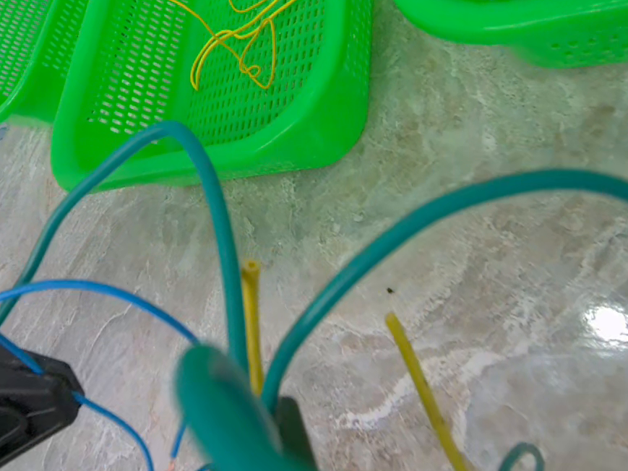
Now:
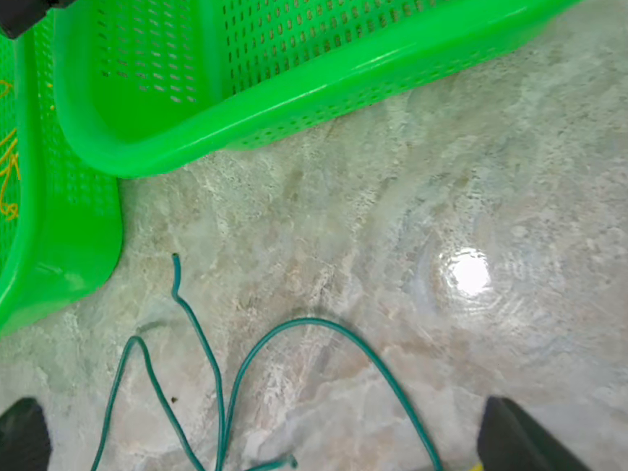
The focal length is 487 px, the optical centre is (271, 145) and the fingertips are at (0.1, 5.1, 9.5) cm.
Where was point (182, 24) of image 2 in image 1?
out of view
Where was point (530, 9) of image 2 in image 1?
out of view
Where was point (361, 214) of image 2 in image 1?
out of view
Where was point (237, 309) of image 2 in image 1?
[488, 227]
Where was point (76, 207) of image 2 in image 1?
[346, 74]
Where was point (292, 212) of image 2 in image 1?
[589, 148]
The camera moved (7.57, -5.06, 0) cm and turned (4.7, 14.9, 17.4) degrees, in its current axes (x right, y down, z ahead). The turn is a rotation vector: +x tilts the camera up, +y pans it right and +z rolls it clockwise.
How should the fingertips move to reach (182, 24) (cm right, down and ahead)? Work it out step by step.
Match in image 1: out of view, so can't triangulate
Estimated depth ≈ 32.1 cm
Right of the camera ≈ -5.8 cm
Down from the camera ≈ -7.4 cm
From the fingertips = (right, down, depth) − fingertips = (-5.8, -7.4, 32.1) − (0.1, 5.1, 9.5) = (-5.9, -12.5, 22.6) cm
Between the fingers? no
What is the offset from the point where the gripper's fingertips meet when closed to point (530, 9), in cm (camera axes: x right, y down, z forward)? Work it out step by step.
Match in image 1: out of view, so can't triangulate
Estimated depth ≈ 14.7 cm
Right of the camera ≈ 7.9 cm
Down from the camera ≈ -3.8 cm
From the fingertips = (right, down, depth) − fingertips = (7.9, -3.8, 14.7) − (0.1, 5.1, 9.5) = (7.8, -8.9, 5.2) cm
Between the fingers? no
